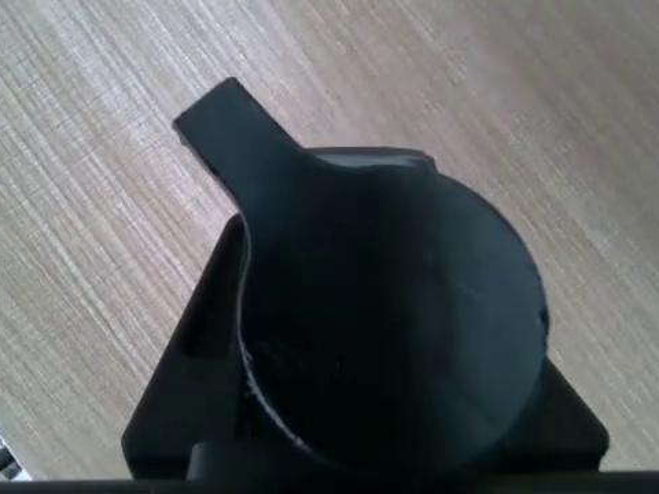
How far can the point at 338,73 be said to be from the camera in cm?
21.0

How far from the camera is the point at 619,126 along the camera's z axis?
231 mm

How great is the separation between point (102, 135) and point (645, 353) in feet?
0.852

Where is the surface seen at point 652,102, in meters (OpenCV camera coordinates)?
(0.159, -0.072, 0.236)

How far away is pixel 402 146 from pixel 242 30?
0.299 feet

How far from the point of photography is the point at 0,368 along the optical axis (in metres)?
0.166

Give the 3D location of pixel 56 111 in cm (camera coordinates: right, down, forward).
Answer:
(-11.8, -5.9, 18.4)

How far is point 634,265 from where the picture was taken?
22.0 centimetres

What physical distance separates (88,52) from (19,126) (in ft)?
0.145

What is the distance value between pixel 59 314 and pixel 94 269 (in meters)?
0.022

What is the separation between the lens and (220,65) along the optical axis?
0.200 meters

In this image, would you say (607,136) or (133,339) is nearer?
(133,339)

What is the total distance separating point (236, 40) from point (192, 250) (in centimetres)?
9.9

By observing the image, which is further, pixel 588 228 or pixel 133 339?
pixel 588 228

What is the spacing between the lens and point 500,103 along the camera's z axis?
22.2cm

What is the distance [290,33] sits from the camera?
20.8 centimetres

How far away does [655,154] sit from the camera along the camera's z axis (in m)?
0.232

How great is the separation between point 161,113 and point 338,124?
0.079m

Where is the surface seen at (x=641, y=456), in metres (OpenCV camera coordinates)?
(0.135, 0.091, 0.207)

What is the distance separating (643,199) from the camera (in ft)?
0.743

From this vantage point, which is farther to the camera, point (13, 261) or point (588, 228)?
point (588, 228)
